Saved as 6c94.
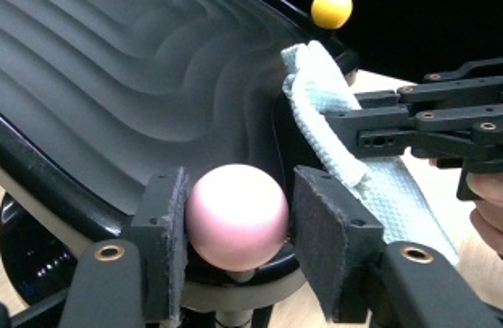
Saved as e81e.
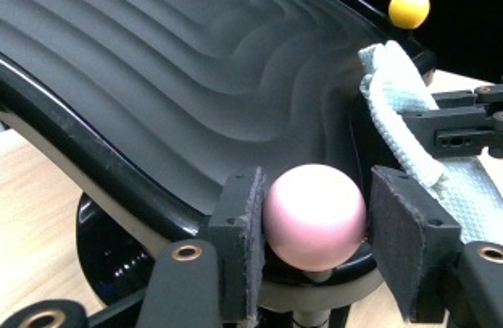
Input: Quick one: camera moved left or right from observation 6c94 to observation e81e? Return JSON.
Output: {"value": "left"}
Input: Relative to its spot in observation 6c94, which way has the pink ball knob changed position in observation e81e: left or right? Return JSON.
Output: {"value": "right"}
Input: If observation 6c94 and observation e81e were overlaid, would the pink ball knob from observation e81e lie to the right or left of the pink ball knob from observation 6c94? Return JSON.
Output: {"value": "right"}
